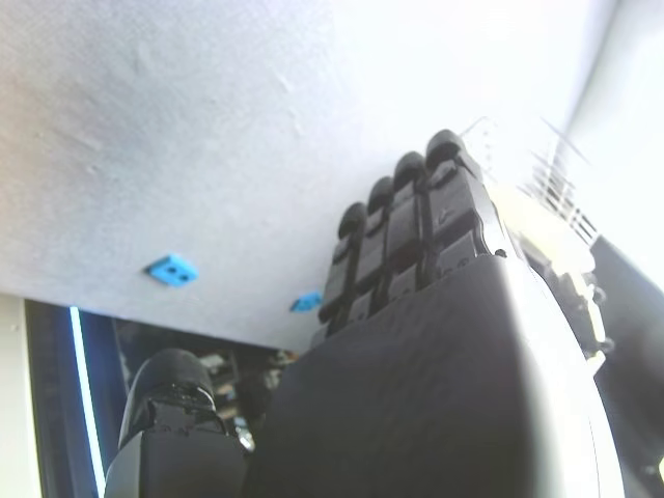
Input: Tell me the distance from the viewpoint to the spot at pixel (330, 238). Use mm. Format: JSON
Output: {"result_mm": 438}
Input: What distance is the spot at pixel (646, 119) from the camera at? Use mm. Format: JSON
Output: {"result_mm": 402}
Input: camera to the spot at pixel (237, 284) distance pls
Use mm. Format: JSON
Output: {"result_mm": 423}
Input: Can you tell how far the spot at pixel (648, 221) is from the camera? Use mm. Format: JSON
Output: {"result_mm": 498}
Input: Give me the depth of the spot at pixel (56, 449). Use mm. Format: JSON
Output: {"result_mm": 421}
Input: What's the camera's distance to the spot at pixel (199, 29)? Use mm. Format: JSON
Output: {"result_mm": 187}
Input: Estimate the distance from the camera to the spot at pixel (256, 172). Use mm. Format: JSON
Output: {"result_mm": 292}
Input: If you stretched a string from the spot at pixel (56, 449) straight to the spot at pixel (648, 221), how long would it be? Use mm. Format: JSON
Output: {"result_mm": 871}
